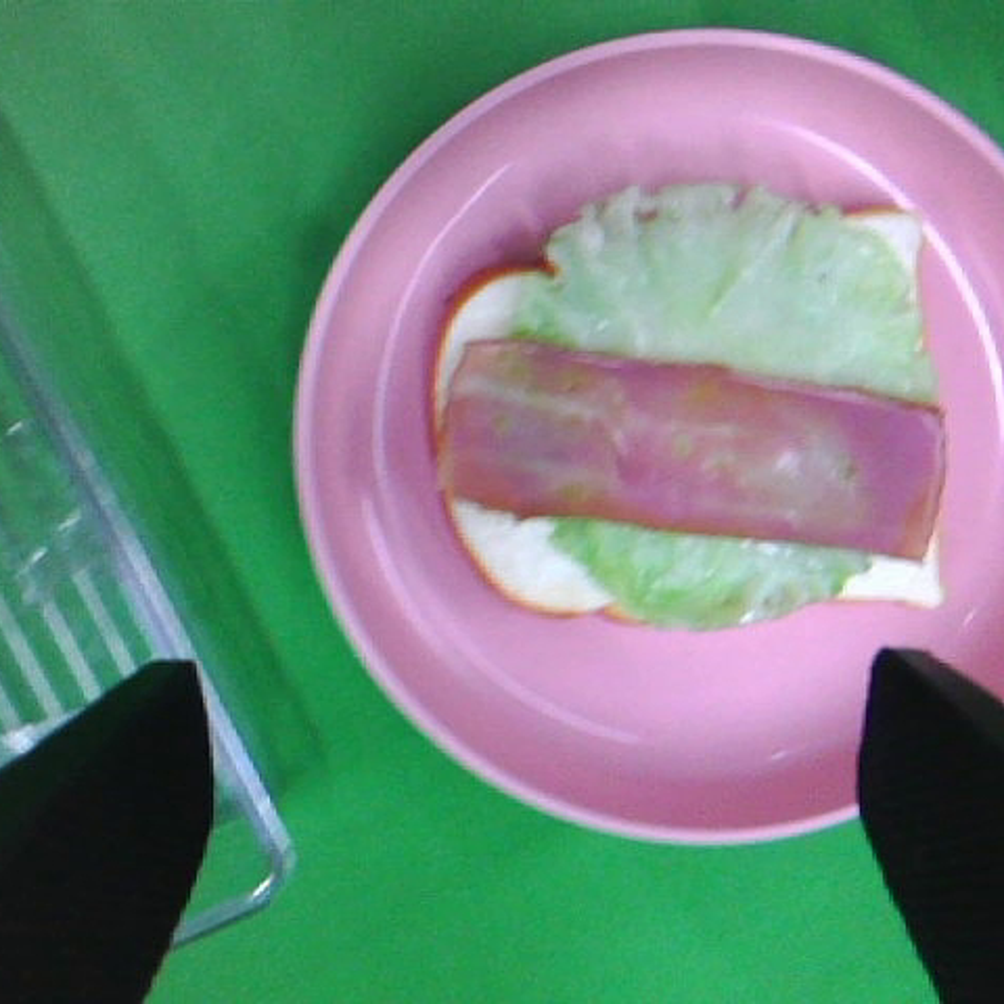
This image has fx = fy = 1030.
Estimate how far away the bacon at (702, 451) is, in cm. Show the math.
Real size ≈ 12.8 cm
Edges: (441, 417), (939, 483)
Apparent size = √((939 - 441)² + (483 - 417)²) = 502 px
Distance = focal length · real size / apparent size = 1030 · 12.8 / 502 = 26.3 cm
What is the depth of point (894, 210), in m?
0.27
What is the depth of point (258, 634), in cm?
28.0
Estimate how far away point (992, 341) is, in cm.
28.4
